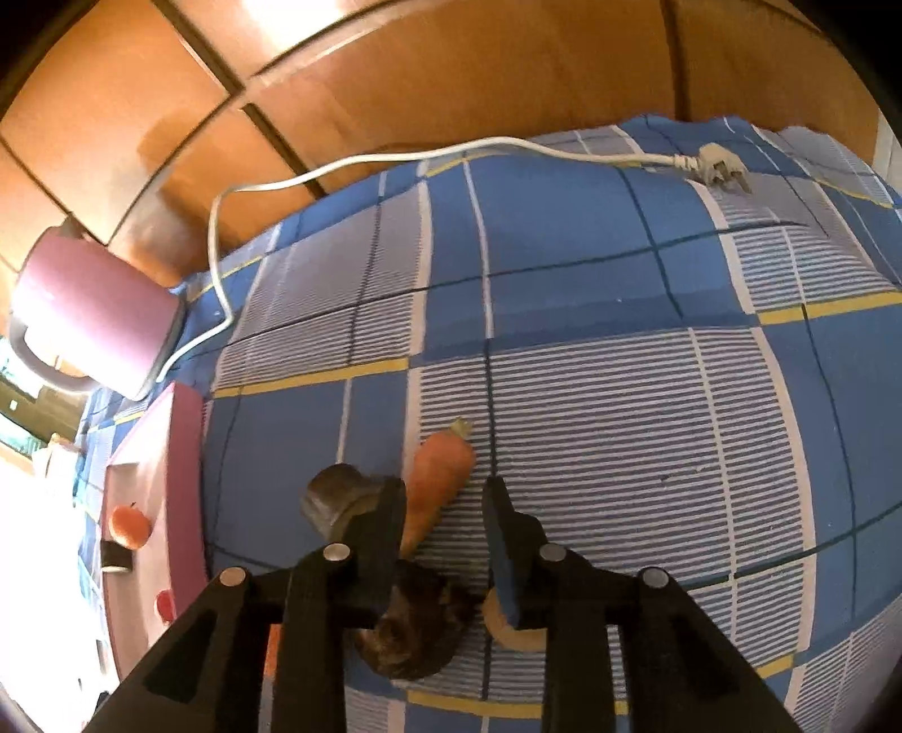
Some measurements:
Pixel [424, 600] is 2 centimeters above the work surface.
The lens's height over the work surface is 13 centimeters.
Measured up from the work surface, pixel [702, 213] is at 2 centimeters.
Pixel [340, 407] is 0 centimeters above the work surface.
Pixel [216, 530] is 0 centimeters above the work surface.
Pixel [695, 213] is 2 centimeters above the work surface.
